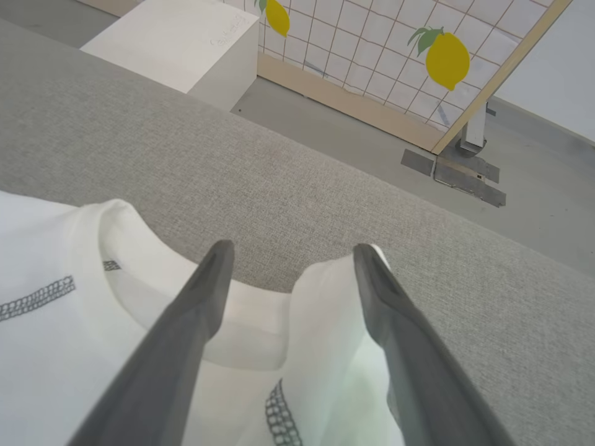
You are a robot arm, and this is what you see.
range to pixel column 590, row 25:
574 mm
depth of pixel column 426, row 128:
682 mm
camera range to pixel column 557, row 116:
735 mm
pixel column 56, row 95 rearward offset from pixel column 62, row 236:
55 mm
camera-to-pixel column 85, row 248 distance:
137 mm
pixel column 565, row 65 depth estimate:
644 mm
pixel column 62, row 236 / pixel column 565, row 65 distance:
909 mm
